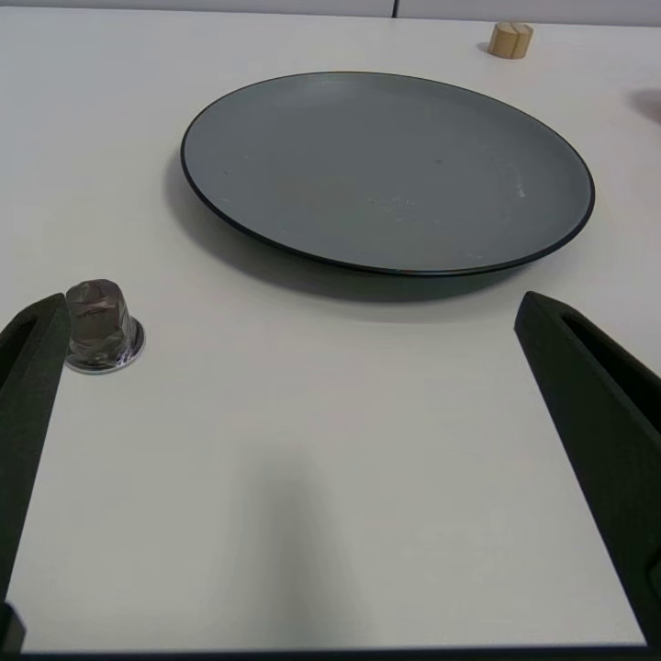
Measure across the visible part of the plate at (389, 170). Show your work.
Actual size: about 21.8 cm
Edge pixels: (181, 144), (593, 203)
Apparent size = sqrt((593 - 181)^2 + (203 - 144)^2) = 416 px
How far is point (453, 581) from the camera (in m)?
0.181
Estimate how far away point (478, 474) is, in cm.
20.8
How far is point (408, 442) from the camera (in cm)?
21.7
